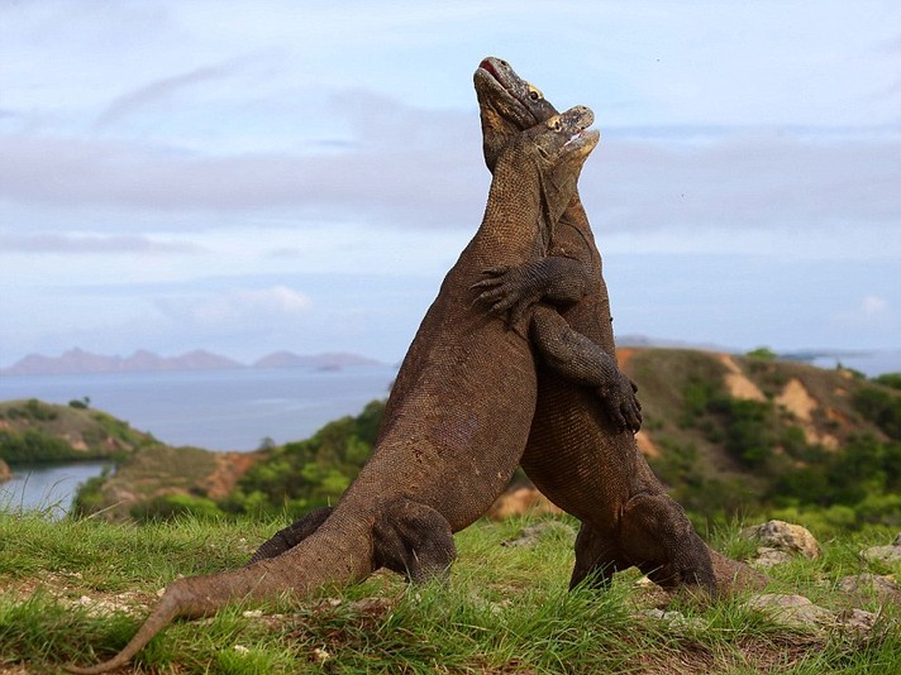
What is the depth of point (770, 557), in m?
9.859
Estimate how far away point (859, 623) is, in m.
6.410
